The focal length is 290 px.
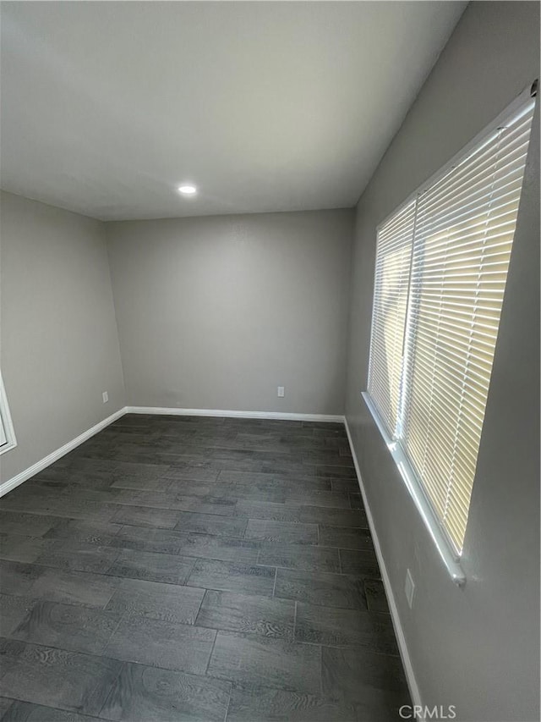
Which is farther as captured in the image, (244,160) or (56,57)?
(244,160)

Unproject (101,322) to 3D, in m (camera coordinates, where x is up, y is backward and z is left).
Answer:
(0.47, -3.51, 2.08)

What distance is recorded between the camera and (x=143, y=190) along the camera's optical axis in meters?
2.41

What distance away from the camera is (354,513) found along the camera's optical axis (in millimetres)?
2133

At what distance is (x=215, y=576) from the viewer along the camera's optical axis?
5.47 feet

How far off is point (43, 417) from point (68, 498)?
910 millimetres

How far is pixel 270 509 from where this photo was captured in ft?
7.14

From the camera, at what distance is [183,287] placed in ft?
11.6

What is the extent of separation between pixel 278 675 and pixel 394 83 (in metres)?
2.53

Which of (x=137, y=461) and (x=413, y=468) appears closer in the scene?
(x=413, y=468)

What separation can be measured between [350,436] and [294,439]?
609mm

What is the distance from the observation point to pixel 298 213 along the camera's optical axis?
3188 millimetres

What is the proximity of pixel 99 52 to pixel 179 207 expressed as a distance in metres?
2.03

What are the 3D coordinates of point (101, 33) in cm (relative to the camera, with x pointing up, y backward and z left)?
(106, -93, 55)

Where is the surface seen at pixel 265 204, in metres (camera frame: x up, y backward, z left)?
(1.58, -2.88, 0.05)

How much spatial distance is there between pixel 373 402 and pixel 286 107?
180 cm

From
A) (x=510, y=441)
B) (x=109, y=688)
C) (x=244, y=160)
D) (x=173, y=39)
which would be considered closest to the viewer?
(x=510, y=441)

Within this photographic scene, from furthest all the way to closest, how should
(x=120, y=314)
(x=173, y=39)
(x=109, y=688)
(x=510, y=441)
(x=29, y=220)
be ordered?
(x=120, y=314) → (x=29, y=220) → (x=109, y=688) → (x=173, y=39) → (x=510, y=441)

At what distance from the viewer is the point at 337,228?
3166 millimetres

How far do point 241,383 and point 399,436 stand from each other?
8.06 ft

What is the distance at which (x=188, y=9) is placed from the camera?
2.78 ft

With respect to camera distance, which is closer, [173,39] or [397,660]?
[173,39]

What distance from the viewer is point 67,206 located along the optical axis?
2842mm
